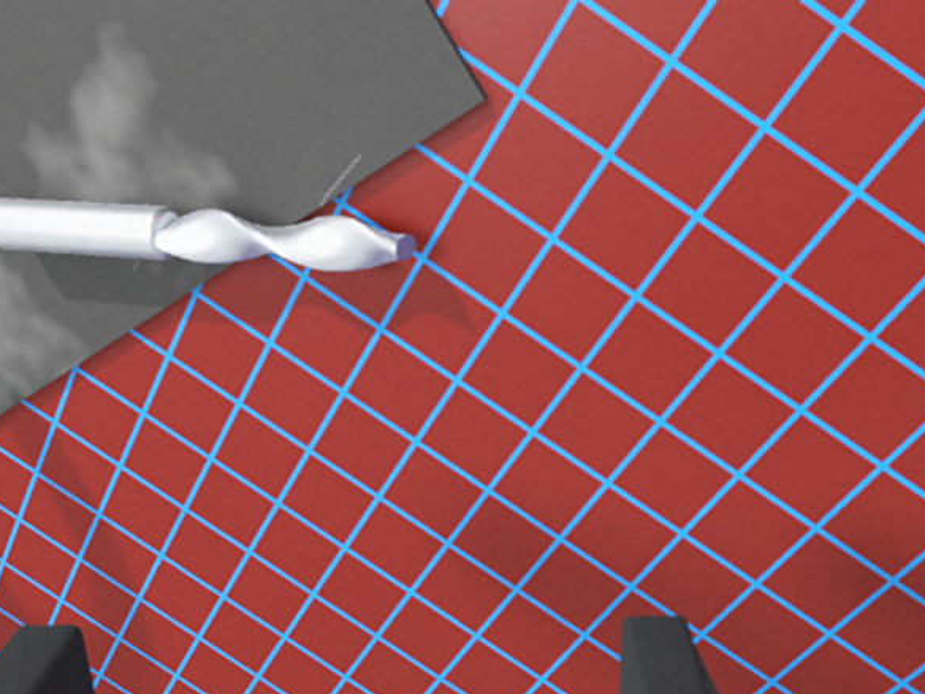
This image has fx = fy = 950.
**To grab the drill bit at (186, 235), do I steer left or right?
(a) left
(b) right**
(a)

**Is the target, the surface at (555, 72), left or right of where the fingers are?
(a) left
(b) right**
(b)

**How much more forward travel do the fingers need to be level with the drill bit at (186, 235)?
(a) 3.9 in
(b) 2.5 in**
(b)

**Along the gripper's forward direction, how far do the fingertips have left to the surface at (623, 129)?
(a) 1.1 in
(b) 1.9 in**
(b)

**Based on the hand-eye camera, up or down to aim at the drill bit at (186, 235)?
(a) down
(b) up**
(b)

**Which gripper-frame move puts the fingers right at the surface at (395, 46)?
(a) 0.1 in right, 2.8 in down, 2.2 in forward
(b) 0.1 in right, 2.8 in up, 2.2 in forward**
(b)

